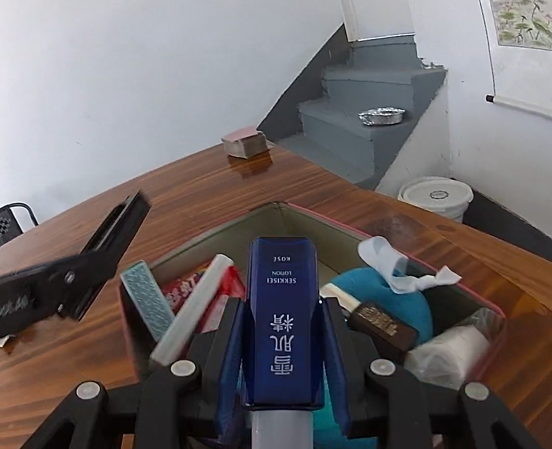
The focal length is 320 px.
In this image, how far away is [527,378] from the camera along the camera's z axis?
0.141 m

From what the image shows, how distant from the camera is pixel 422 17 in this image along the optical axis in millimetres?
1114

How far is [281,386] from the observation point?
9.1cm

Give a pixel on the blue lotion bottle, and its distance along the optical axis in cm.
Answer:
(282, 328), 10.3 cm

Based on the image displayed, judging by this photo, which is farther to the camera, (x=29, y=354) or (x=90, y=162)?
(x=90, y=162)

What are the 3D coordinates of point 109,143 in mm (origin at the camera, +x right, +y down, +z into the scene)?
(-1048, -506, 1776)

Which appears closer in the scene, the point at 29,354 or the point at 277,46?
the point at 29,354

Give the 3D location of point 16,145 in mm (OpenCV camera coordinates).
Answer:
(-1728, -525, 1572)

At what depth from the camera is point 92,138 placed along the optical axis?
1733 mm

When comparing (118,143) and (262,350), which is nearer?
(262,350)

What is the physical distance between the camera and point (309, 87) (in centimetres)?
196.3

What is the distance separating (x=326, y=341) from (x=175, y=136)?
6.510 ft

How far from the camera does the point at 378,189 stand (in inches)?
53.01

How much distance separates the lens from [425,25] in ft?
3.670

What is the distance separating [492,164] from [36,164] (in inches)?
100.23

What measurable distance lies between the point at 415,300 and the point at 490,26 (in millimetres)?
1169

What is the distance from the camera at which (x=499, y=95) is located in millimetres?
894

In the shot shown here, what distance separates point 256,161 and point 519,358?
1.857 feet
